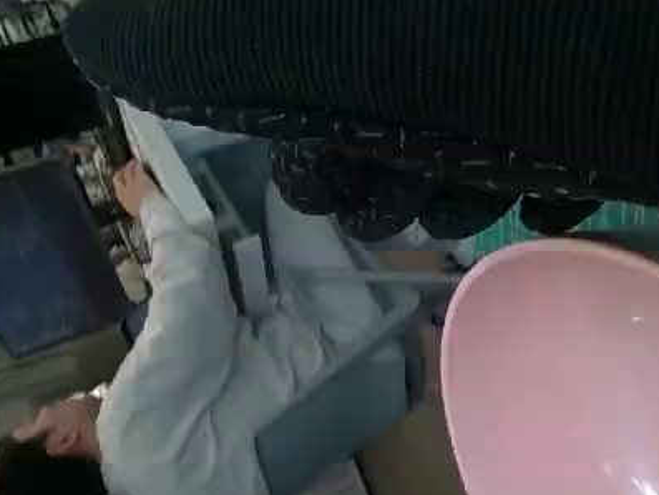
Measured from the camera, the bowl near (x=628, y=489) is 15.7 centimeters away.
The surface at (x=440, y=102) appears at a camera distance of 6.9 centimeters.
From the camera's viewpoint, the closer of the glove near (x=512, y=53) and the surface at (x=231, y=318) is the glove near (x=512, y=53).
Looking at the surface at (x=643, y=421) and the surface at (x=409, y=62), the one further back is the surface at (x=643, y=421).
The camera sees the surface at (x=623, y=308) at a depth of 13.4 centimeters.
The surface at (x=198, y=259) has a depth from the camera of 112.1 centimeters.
